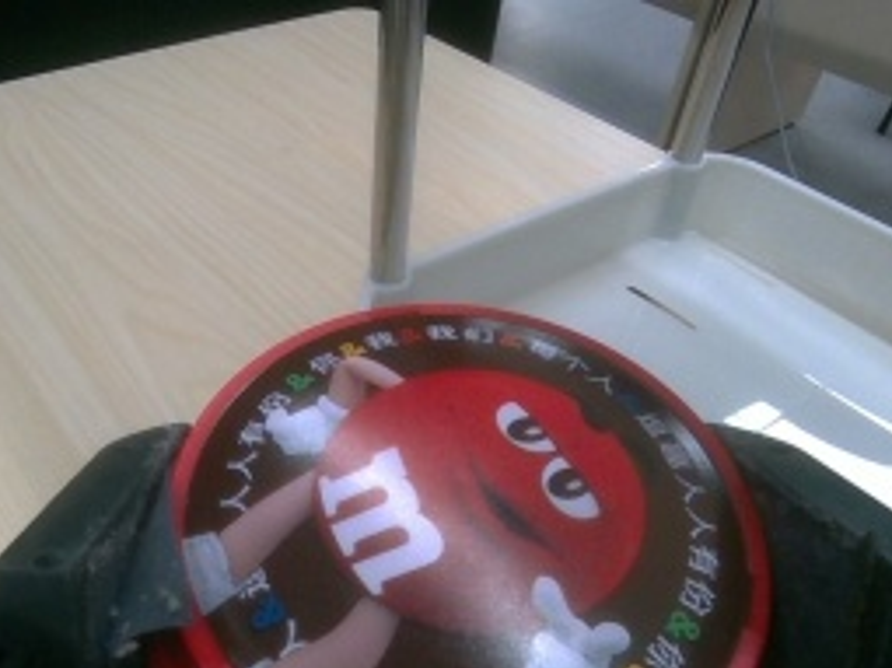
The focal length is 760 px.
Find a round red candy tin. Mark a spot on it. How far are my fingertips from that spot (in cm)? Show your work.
Where the fingertips would meet: at (433, 463), depth ~ 11.2 cm
Round red candy tin: at (463, 655), depth ~ 7.2 cm
Forward = object depth - fingertip depth = 7.2 - 11.2 = -4.0 cm
Right of the fingertips ~ 0.0 cm
Down from the fingertips ~ 1.6 cm
Total distance = sqrt(forward**2 + right**2 + down**2) = sqrt((-4.0)**2 + 0.0**2 + 1.6**2) = 4.3 cm
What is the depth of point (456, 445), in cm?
8.6
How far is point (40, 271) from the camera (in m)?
0.374
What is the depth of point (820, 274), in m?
0.327
